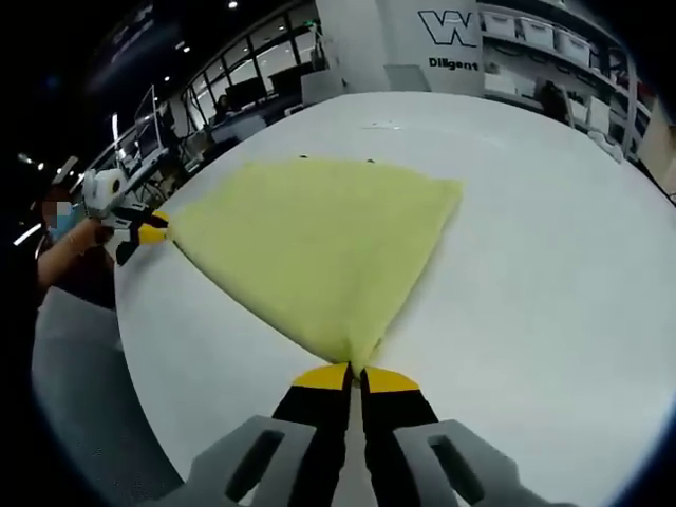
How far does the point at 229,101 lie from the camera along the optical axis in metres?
1.823

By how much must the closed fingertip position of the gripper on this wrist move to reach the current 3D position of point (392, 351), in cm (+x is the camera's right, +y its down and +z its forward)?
(1.3, -0.4, -0.4)

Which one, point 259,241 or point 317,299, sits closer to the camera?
point 317,299

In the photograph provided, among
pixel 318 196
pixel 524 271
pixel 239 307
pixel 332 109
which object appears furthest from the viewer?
pixel 332 109

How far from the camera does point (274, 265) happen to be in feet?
0.590

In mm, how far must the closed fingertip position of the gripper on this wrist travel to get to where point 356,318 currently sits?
24

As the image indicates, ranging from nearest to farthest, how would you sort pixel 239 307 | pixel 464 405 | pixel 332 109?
pixel 464 405 → pixel 239 307 → pixel 332 109

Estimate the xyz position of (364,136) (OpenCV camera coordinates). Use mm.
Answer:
(26, -236, 362)

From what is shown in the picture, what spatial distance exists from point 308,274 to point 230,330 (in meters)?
0.079

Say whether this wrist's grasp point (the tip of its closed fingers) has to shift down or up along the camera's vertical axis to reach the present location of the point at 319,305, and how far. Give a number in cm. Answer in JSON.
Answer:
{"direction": "up", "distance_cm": 2.8}

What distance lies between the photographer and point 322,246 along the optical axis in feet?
0.598

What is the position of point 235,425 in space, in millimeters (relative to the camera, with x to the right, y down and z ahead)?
(-77, 107, 104)

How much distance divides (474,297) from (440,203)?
0.318 ft

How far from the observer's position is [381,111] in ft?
1.618

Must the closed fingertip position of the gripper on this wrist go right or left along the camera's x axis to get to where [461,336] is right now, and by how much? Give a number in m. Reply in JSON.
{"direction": "right", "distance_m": 0.056}

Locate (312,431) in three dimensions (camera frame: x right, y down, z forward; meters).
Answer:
(-0.012, 0.052, 0.054)

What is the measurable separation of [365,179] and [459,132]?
0.254 metres

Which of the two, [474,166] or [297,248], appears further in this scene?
[474,166]

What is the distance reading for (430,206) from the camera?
18.8cm

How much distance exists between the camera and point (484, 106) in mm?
493

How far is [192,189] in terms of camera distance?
1.391 ft

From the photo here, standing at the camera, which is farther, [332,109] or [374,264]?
[332,109]

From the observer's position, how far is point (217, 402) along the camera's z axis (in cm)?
11.5

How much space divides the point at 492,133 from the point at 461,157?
18.0 centimetres

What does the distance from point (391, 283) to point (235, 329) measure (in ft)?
0.409

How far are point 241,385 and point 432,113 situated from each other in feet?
2.021

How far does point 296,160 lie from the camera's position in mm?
318
